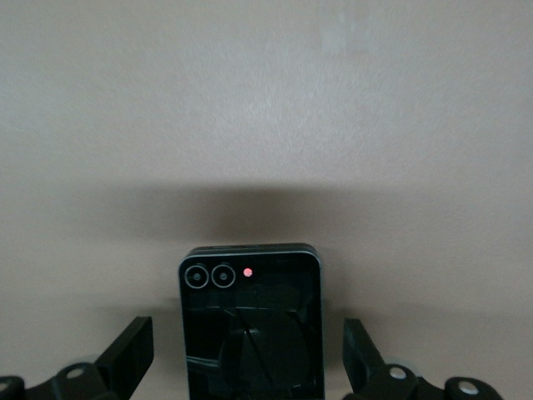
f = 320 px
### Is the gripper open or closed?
The gripper is open.

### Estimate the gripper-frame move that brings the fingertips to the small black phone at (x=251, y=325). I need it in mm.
Right by 3 millimetres, up by 10 millimetres and back by 20 millimetres.

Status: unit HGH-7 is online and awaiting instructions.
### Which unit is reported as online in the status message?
HGH-7.

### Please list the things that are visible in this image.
A phone and two gripper fingers are visible in front of a plain, pale surface.

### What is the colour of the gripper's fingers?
Black.

